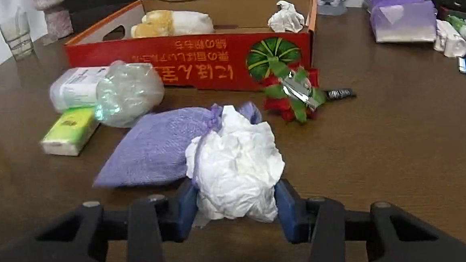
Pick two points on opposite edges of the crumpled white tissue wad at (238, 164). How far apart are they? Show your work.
Actual size ≈ 4.5 cm
Endpoints: (187, 167), (283, 162)
Size in pixels = √((283 − 187)² + (167 − 162)²) = 96 px
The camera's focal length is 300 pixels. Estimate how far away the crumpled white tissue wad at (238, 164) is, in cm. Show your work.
Distance from the camera = focal length × actual size ÷ size in pixels = 300 × 4.5 ÷ 96 = 14.1 cm
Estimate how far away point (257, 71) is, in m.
0.323
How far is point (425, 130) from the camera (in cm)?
25.2
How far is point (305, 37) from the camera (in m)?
0.287
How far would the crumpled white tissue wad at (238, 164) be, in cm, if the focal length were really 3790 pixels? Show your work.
Distance from the camera = focal length × actual size ÷ size in pixels = 3790 × 4.5 ÷ 96 = 177.7 cm
